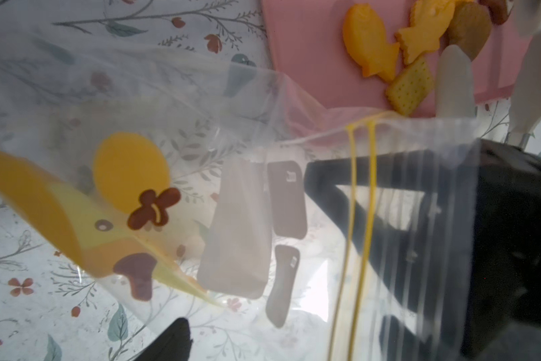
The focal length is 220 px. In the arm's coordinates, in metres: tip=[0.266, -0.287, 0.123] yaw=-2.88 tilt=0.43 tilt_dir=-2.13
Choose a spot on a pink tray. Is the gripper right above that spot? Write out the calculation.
Pink tray: at (309, 54)
Spot straight below the gripper: (245, 241)
Error right in the picture ~ 0.054 m
Error up in the picture ~ 0.141 m
Picture right, in the arm's axes = (cos(yaw), sin(yaw)) = (cos(-2.88), sin(-2.88)) = (-0.966, -0.259)
Picture up, in the arm's axes = (-sin(yaw), cos(yaw)) = (0.259, -0.966)
Move = error right * picture right + error up * picture up = 0.054 * (-0.966, -0.259) + 0.141 * (0.259, -0.966) = (-0.016, -0.150) m
Goal = tip + move = (0.266, -0.287) + (-0.016, -0.150) = (0.250, -0.437) m
Distance to move = sqrt((-0.016)**2 + (-0.150)**2) = 0.151 m
Lined up (within 0.02 m)? 0.151 >= 0.02, so no
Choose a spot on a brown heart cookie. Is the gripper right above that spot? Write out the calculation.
Brown heart cookie: at (469, 27)
Spot straight below the gripper: (245, 241)
Error right in the picture ~ 0.202 m
Error up in the picture ~ 0.174 m
Picture right, in the arm's axes = (cos(yaw), sin(yaw)) = (cos(-2.88), sin(-2.88)) = (-0.966, -0.259)
Picture up, in the arm's axes = (-sin(yaw), cos(yaw)) = (0.259, -0.966)
Move = error right * picture right + error up * picture up = 0.202 * (-0.966, -0.259) + 0.174 * (0.259, -0.966) = (-0.150, -0.220) m
Goal = tip + move = (0.266, -0.287) + (-0.150, -0.220) = (0.116, -0.507) m
Distance to move = sqrt((-0.150)**2 + (-0.220)**2) = 0.266 m
Lined up (within 0.02 m)? 0.266 >= 0.02, so no
